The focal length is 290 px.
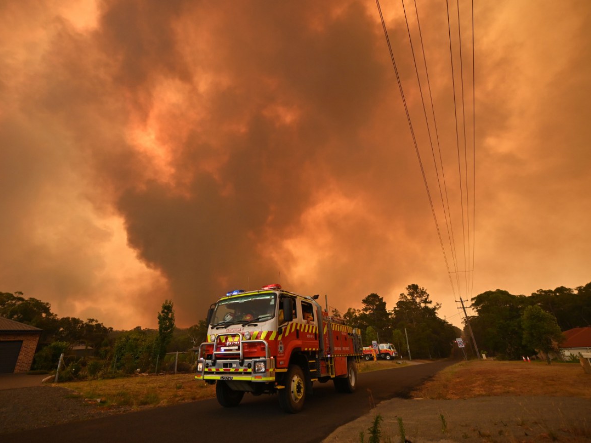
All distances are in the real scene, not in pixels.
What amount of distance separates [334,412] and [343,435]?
2568 mm

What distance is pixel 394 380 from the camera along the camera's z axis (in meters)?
17.1

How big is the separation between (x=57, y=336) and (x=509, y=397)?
236ft

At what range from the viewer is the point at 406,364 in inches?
1710

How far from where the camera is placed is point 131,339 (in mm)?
22988

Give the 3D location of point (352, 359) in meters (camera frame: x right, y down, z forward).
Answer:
(2.54, 6.30, 12.95)

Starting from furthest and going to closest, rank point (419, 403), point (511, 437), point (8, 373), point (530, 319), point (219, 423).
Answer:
point (530, 319), point (8, 373), point (419, 403), point (219, 423), point (511, 437)

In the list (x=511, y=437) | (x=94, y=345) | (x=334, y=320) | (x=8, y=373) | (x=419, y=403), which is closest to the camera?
(x=511, y=437)

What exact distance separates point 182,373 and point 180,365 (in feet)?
5.94

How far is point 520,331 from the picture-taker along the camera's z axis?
44.1 meters

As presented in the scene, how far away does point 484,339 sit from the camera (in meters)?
72.1

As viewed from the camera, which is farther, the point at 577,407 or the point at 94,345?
the point at 94,345

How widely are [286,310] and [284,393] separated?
213cm

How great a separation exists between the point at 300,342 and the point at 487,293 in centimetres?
9304

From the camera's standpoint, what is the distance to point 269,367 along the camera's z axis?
679cm

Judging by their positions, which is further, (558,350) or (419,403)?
(558,350)

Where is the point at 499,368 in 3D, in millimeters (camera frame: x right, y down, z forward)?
(15596, 11443, 22733)

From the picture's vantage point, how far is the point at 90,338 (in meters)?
62.0

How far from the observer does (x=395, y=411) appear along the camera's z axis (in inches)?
303

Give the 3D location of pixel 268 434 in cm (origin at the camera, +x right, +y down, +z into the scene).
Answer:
(-55, 432, 569)

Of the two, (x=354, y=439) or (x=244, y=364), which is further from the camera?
(x=244, y=364)

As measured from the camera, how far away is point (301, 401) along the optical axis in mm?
8063

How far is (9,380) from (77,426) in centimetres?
1638
